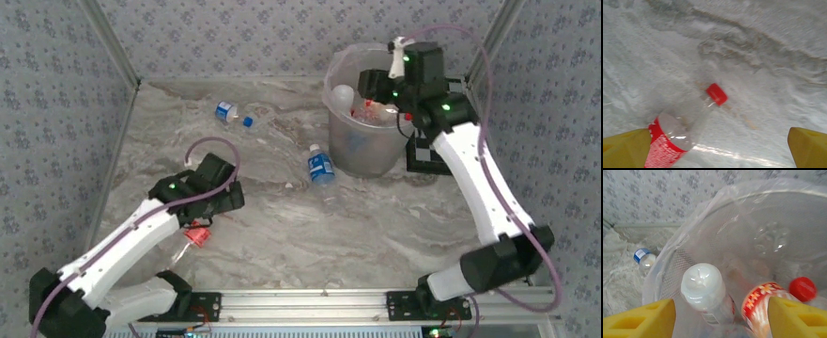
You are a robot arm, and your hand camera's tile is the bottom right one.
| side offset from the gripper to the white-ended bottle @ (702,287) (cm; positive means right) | -2.2 |
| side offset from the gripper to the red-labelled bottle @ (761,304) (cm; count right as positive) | +4.3 |
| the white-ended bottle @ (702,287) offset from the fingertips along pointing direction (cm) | 8.5 |
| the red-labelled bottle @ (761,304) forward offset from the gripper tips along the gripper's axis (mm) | 58 |
